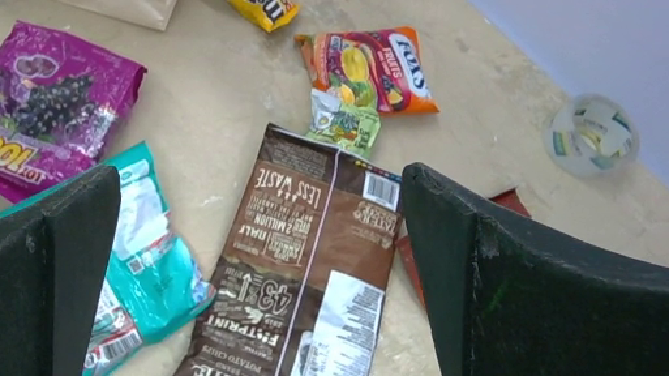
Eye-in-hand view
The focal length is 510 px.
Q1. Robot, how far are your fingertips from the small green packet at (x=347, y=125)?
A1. 41.1 centimetres

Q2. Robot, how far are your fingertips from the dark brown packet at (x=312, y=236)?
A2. 36.2 centimetres

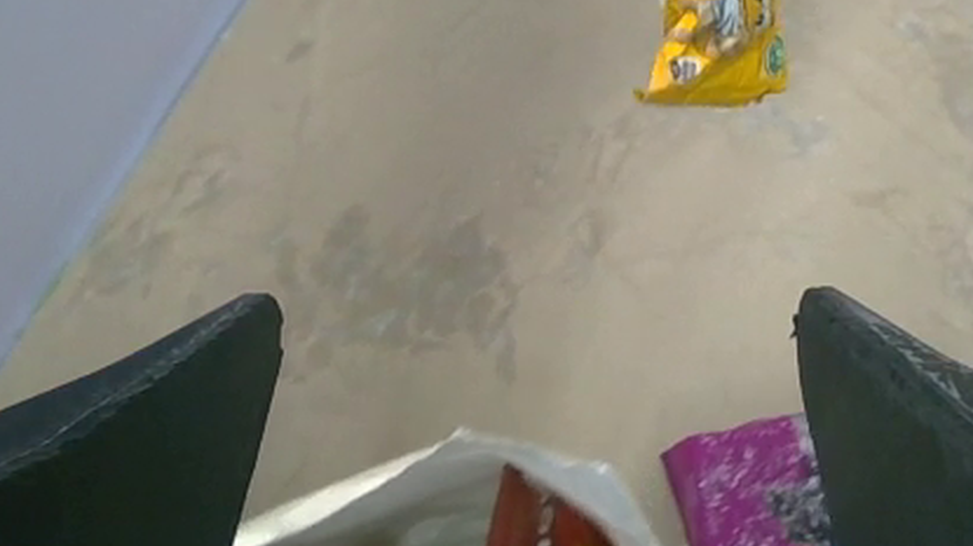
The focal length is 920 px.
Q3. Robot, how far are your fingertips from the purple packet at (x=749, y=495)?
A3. 35.3 centimetres

